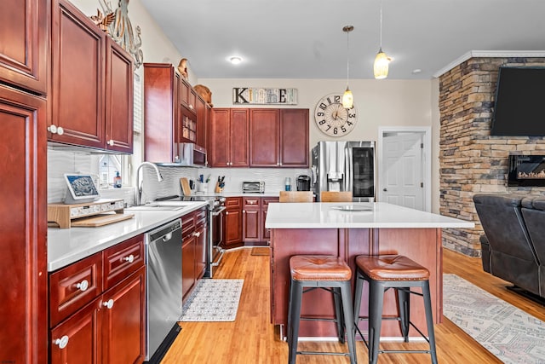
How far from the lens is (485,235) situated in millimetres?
3051

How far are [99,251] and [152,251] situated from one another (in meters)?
0.53

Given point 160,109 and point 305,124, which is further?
point 305,124

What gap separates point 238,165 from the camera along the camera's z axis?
497cm

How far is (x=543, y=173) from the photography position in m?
4.11

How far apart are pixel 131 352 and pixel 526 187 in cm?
511

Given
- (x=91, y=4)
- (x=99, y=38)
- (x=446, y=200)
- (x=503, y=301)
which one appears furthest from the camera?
(x=446, y=200)

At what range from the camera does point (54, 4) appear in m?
1.39

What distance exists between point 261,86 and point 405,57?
2.36 metres

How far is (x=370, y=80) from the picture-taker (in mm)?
5305

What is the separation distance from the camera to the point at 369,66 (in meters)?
4.70

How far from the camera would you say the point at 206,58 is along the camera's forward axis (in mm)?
4359

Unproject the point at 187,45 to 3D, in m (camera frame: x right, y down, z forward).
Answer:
(-1.14, -1.84, 3.96)

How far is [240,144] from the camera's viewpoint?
498 centimetres

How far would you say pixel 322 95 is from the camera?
5285mm

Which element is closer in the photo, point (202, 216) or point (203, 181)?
point (202, 216)

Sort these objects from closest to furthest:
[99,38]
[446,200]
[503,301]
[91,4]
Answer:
[99,38], [91,4], [503,301], [446,200]

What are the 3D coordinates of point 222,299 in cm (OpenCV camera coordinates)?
(-47, 110, 274)

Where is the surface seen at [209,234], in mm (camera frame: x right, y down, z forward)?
(-703, 593, 3295)

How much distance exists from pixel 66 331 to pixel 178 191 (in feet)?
10.3

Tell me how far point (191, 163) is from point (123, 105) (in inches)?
50.3

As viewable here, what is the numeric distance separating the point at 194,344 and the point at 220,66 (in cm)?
399

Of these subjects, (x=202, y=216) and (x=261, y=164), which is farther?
(x=261, y=164)
